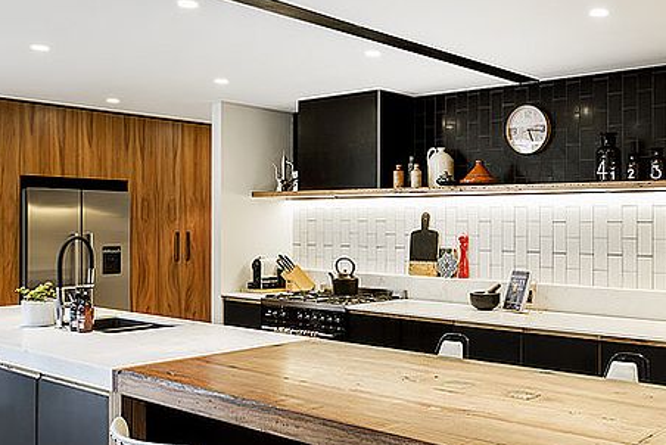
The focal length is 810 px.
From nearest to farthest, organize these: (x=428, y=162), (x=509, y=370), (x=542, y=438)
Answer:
(x=542, y=438) → (x=509, y=370) → (x=428, y=162)

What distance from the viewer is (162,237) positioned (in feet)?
25.2

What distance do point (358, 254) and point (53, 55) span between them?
2723 millimetres

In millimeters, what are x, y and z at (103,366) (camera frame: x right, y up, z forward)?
(-816, -521, 3026)

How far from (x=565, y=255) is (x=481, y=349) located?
1.00m

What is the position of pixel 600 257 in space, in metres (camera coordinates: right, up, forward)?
(1.72, -0.22, 5.04)

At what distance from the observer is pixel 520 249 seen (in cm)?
547

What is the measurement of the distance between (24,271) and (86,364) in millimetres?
3965

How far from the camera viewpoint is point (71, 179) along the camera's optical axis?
277 inches

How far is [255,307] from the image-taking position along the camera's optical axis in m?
6.26

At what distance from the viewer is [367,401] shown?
94.2 inches

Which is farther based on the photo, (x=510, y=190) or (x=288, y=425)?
(x=510, y=190)

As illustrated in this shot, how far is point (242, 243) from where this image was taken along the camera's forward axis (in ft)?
22.1

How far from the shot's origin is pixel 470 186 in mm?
5436

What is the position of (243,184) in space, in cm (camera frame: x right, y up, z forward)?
(-70, 30, 674)

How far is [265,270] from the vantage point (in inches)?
271

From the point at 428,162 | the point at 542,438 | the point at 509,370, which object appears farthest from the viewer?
the point at 428,162

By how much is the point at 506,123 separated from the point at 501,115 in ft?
0.23

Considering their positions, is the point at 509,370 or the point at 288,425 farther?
the point at 509,370

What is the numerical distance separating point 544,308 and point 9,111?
4.38 metres

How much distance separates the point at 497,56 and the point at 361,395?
8.86 ft

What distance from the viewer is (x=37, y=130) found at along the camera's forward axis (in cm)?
685

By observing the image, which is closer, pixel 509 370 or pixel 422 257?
pixel 509 370
